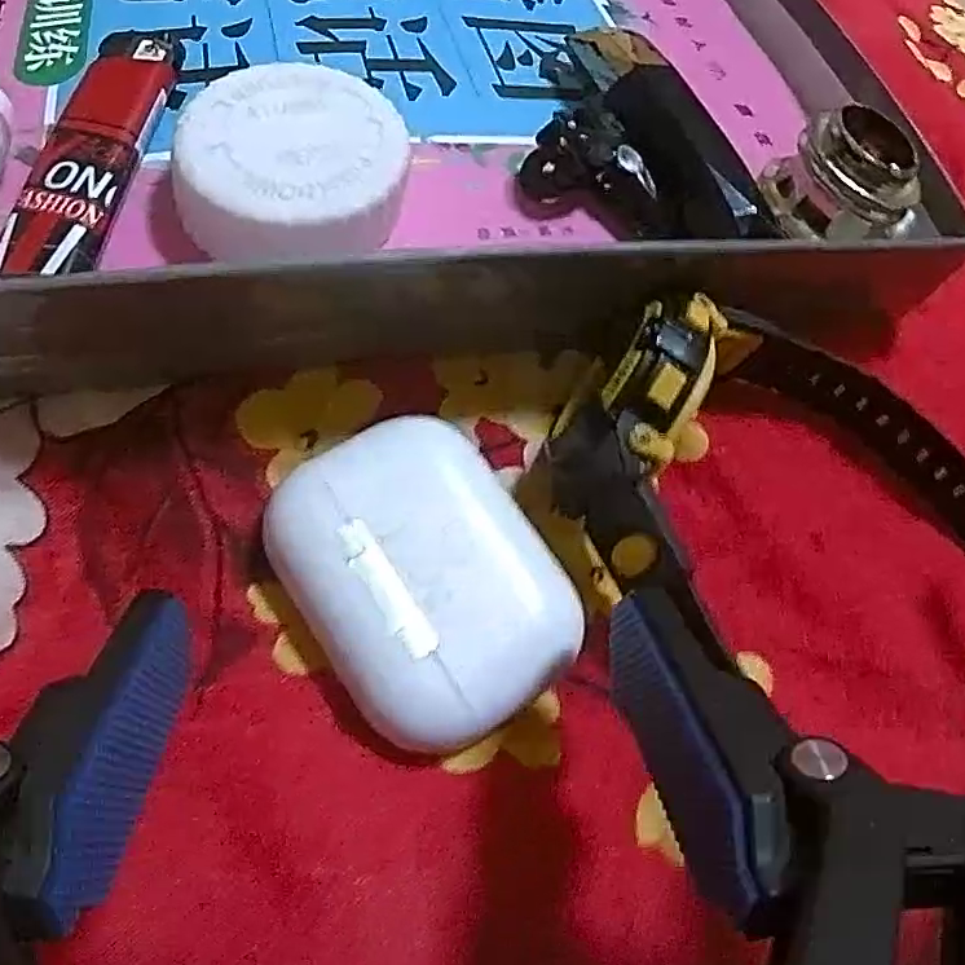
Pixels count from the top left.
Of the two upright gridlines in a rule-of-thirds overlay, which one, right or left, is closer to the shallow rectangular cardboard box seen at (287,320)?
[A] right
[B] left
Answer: B
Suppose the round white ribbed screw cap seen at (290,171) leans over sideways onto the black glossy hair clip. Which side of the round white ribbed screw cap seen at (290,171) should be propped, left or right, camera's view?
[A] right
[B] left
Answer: A
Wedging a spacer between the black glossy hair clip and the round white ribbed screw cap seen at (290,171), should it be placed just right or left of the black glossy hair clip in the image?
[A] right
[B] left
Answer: B
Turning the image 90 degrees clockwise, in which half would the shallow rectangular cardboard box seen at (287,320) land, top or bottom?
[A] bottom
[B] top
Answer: B
